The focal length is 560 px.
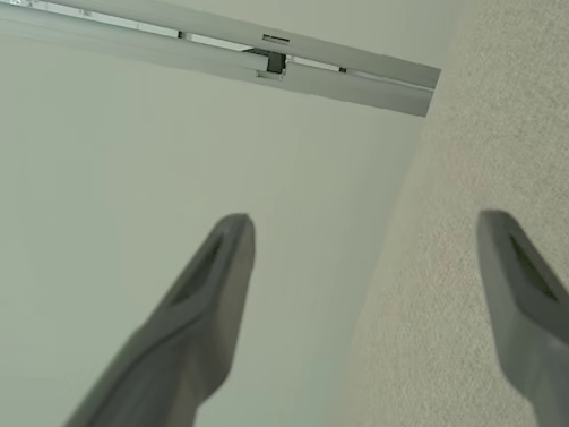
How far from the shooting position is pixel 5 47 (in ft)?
2.322

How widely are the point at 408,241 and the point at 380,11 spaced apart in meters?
0.345

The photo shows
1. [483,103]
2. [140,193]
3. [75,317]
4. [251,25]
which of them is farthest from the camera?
[75,317]

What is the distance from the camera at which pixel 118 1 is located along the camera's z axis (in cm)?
67.8

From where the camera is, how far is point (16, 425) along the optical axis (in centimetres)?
104.7

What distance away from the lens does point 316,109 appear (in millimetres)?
708

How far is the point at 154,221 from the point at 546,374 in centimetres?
77.1

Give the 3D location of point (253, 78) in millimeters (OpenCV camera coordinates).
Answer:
(-37, -169, 698)

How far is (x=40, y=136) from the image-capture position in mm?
763

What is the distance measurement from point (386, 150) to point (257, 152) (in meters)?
0.172

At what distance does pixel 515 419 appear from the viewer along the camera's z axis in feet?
0.777

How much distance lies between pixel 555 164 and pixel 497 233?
15.3cm

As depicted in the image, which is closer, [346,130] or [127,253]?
[346,130]

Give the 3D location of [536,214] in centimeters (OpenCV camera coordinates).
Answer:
(11.3, 0.1, 24.0)

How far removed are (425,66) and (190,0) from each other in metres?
0.293

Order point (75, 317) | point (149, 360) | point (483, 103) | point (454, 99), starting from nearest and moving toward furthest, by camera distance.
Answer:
point (149, 360)
point (483, 103)
point (454, 99)
point (75, 317)

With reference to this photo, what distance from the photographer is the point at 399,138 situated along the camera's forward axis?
711 mm

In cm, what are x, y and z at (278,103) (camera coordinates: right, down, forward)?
(-0.6, -14.1, 71.2)

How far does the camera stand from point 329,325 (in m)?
0.887

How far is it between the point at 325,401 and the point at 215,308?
939mm

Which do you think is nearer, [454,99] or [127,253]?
[454,99]

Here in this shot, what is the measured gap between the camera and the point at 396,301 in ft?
1.363

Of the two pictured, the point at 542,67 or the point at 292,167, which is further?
the point at 292,167
